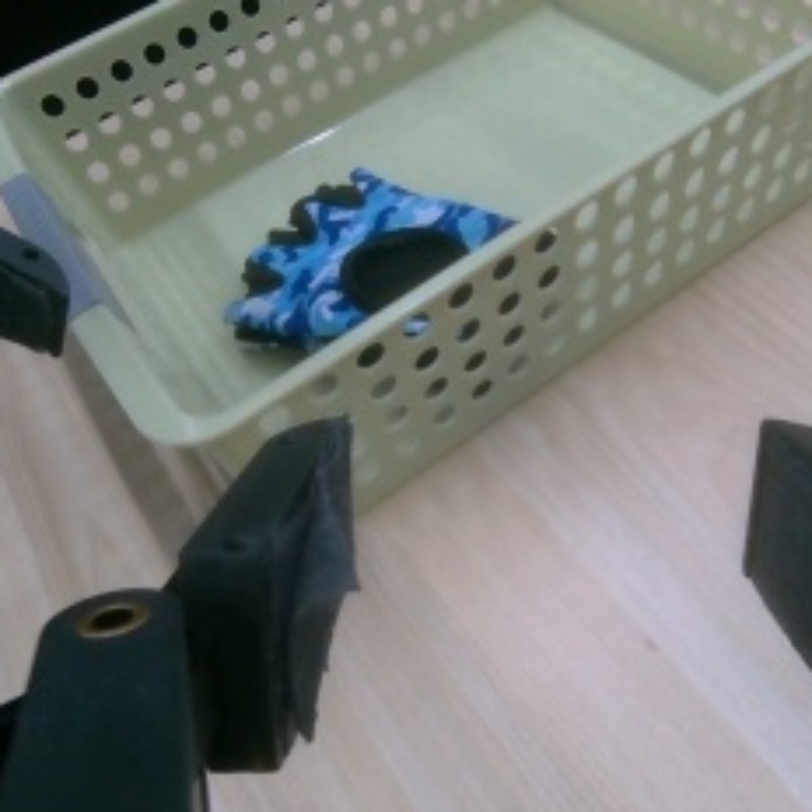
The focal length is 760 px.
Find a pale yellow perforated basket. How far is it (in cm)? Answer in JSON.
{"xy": [439, 78], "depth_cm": 38.3}
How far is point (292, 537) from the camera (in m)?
0.07
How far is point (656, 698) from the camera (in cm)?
21.2
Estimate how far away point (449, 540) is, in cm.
24.6
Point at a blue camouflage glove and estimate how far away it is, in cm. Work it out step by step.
Pixel: (376, 236)
Opposite edges: (233, 323), (431, 197)
Span in pixels = √((431 - 233)² + (323 - 197)²) = 235 px
Physical span ≈ 9.1 cm
Depth = focal length · physical span / span in pixels = 760 · 9.1 / 235 = 29.4 cm
